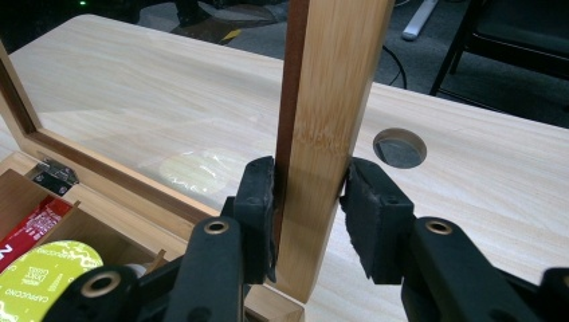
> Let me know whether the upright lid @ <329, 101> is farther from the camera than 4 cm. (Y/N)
Y
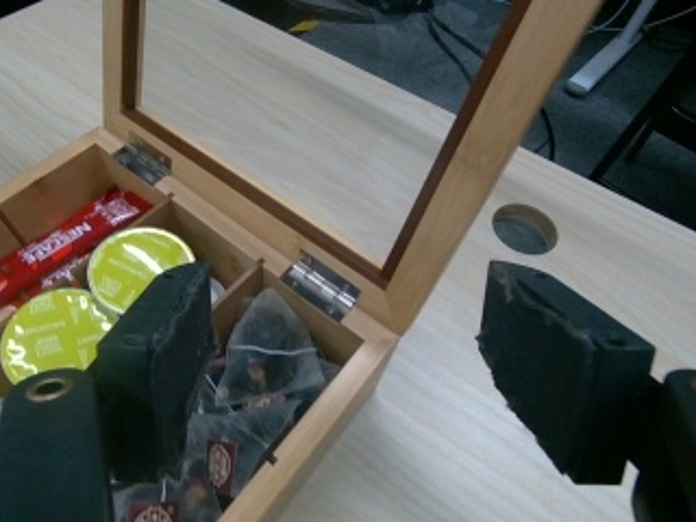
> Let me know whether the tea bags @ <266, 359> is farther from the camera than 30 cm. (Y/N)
N
